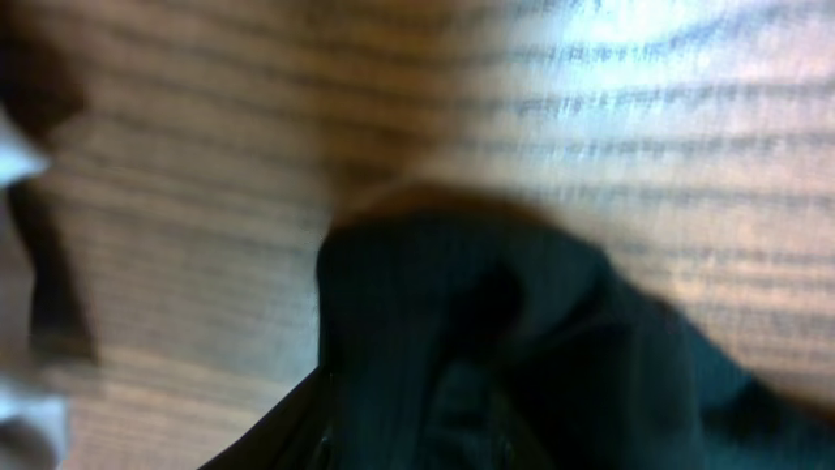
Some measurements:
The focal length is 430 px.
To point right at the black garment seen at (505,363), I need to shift 2 cm to the right and 0 cm up.
